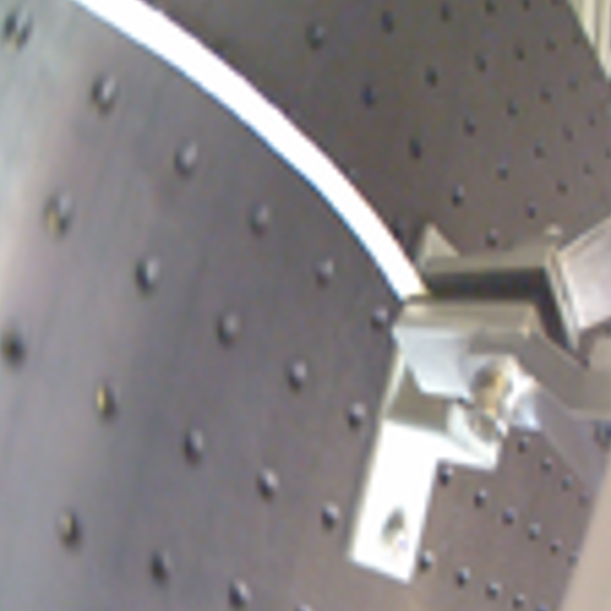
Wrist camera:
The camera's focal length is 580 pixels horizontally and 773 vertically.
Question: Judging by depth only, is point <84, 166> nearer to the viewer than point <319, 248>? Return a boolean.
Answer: True

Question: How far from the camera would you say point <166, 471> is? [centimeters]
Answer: Approximately 14.1 cm.

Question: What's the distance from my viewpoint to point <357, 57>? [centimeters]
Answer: Approximately 18.5 cm.

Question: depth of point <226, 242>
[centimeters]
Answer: Approximately 15.4 cm.

